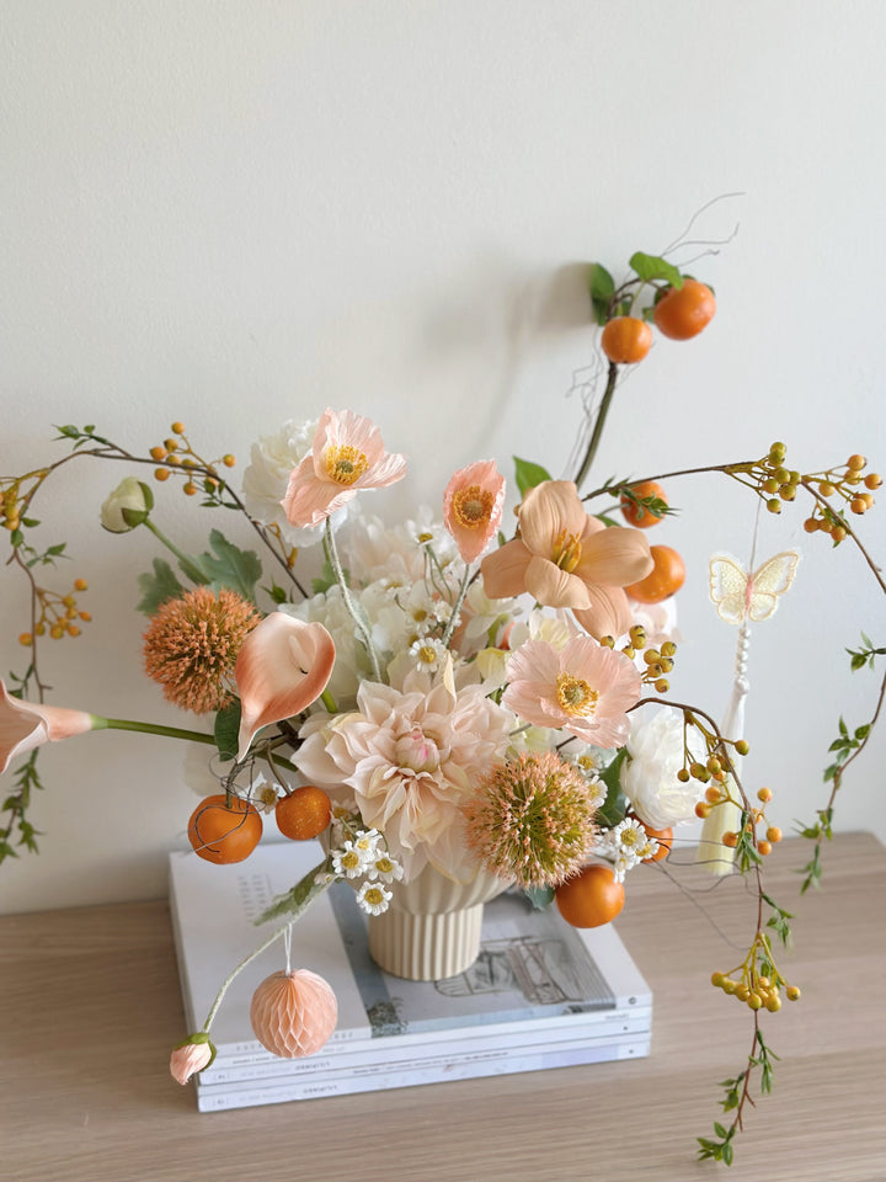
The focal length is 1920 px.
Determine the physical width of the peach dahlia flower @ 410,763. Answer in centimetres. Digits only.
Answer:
11.7
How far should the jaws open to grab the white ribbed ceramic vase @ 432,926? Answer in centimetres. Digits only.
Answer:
9.2
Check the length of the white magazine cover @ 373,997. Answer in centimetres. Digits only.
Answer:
29.8
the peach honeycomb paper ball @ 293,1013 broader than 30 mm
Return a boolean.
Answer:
True
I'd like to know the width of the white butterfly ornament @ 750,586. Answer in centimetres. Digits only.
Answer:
5.3
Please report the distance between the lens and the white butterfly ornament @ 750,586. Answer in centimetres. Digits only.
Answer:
112.2
